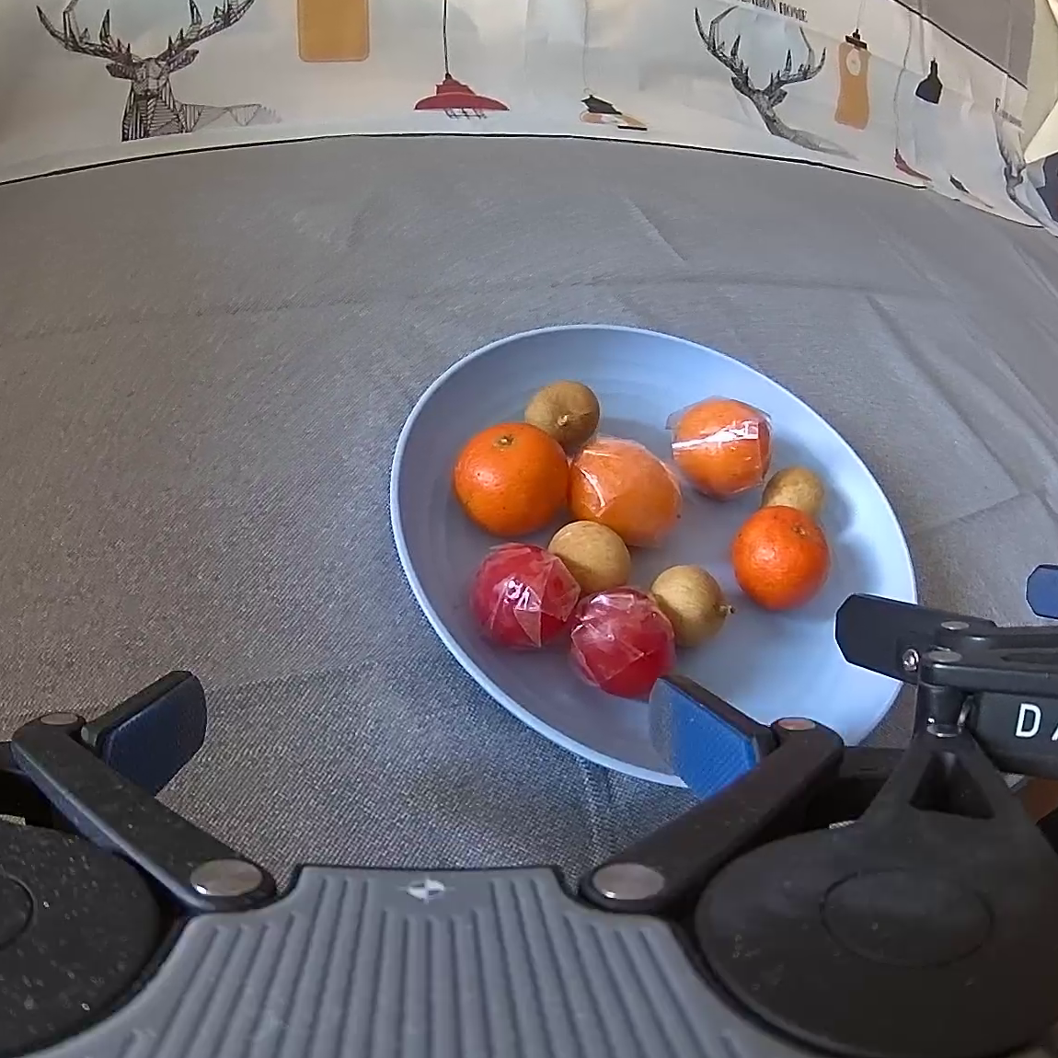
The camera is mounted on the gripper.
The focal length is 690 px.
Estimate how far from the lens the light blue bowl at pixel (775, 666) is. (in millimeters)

210 mm.

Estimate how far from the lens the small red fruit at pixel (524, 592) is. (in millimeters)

191 mm.

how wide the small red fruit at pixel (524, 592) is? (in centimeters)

Around 3 cm, I'd say.

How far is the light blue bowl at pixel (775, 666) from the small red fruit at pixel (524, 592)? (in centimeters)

Just about 10 cm.

